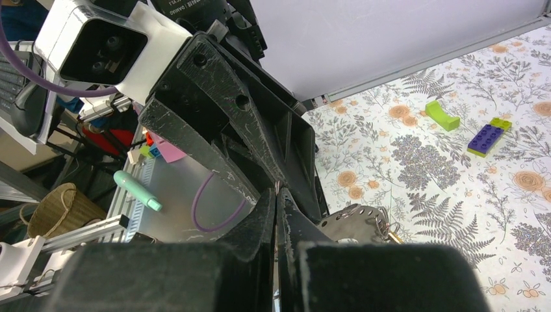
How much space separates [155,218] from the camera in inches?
27.82

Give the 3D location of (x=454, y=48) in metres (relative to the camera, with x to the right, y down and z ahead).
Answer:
(0.491, -0.309, 0.775)

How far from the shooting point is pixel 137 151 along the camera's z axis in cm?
91.2

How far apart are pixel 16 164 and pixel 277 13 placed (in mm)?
2769

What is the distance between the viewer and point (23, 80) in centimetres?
50.6

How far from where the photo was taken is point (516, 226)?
432mm

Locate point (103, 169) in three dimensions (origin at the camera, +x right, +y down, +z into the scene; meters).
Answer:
(-1.509, 0.087, 2.410)

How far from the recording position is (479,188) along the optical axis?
48.8 centimetres

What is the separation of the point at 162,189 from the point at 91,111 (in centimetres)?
74.8

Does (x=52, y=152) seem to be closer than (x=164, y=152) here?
No

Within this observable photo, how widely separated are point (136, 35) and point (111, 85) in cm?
3.5

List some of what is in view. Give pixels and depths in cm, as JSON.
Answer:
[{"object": "wicker basket", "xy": [58, 207], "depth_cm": 184.4}]

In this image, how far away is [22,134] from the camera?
0.479 metres

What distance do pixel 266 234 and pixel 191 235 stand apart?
598 mm

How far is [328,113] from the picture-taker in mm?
744

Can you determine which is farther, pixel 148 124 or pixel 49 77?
pixel 49 77

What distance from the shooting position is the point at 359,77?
845 mm

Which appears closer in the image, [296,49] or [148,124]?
[148,124]
